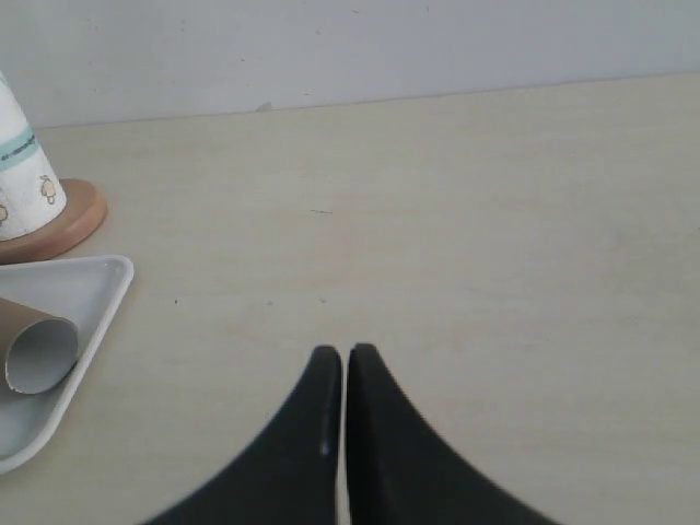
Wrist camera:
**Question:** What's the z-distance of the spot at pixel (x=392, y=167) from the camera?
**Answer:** 534 mm, roughly.

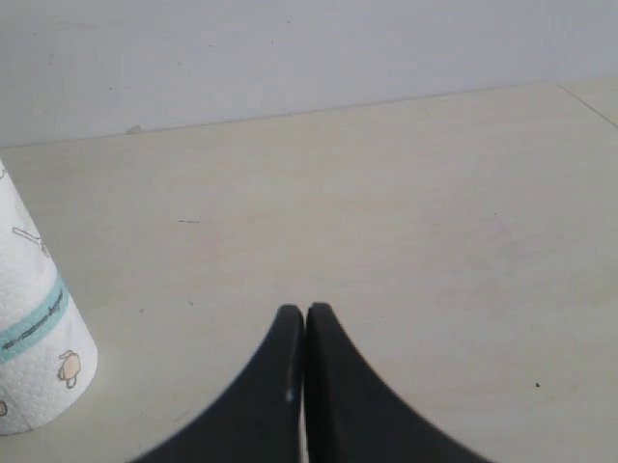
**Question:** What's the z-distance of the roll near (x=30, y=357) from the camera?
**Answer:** 286 mm, roughly.

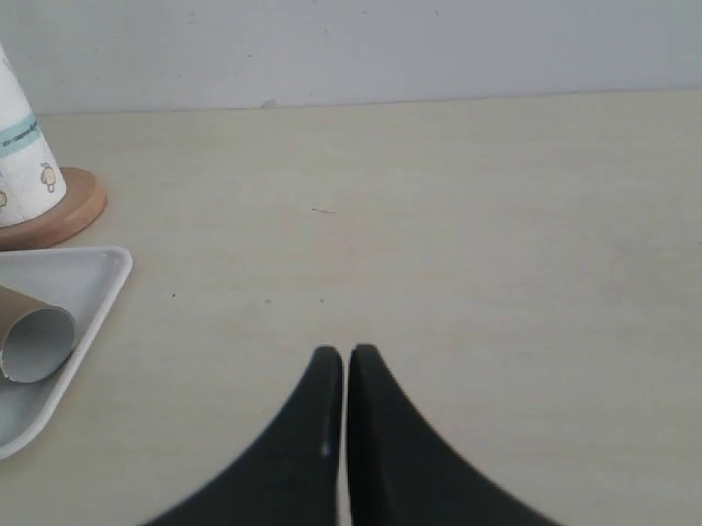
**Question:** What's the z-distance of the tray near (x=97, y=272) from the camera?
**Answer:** 444 mm, roughly.

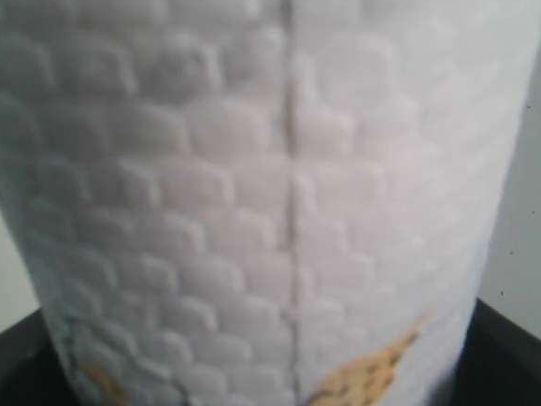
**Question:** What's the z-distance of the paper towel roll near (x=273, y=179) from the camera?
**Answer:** 50 mm, roughly.

